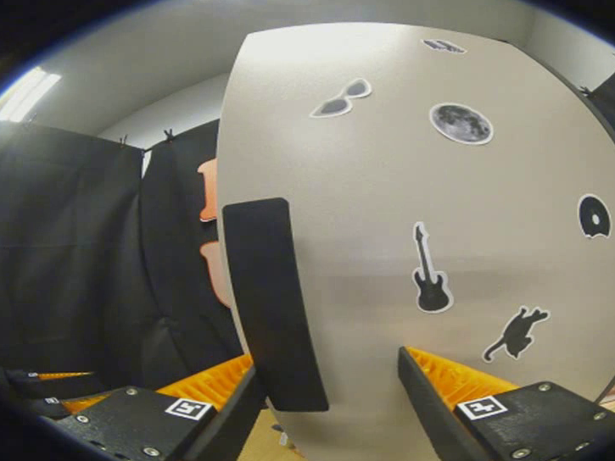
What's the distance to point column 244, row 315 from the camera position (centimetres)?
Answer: 12.5 centimetres, roughly.
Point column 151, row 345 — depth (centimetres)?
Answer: Somewhere near 76.7 centimetres.
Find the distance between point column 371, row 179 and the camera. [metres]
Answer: It's about 0.157 metres away.
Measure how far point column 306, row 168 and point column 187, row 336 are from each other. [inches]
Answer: Just about 32.5 inches.
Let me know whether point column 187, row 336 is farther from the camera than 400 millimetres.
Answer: yes
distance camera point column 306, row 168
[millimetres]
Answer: Estimated at 164 millimetres.
